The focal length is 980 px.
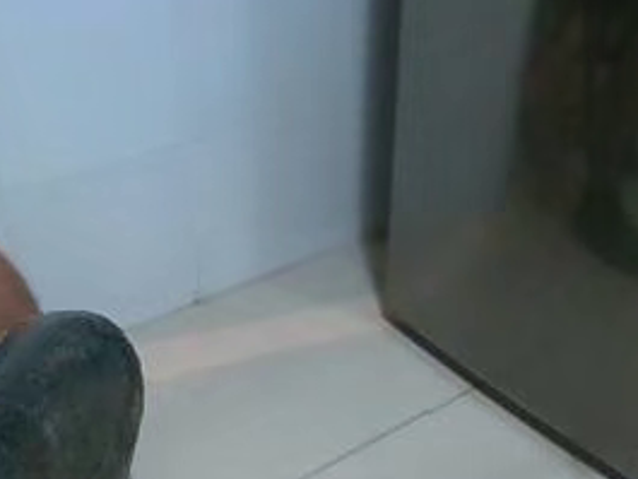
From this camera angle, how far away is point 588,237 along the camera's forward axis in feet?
3.283

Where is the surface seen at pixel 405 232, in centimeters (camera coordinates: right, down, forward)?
(11.3, -0.9, 127.0)

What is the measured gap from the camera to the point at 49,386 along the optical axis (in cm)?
8.4

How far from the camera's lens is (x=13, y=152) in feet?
3.847

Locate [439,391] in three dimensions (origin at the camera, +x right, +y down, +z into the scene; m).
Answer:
(0.158, 0.199, 1.267)

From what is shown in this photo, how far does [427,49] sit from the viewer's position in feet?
3.708

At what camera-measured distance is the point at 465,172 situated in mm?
1135

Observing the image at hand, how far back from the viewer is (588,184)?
0.981 meters

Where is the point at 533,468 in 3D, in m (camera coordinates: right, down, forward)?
(0.256, 0.273, 1.139)

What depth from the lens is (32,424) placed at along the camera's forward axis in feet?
0.254

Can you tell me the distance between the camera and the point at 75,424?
0.084m

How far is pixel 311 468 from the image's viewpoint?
1.137 metres
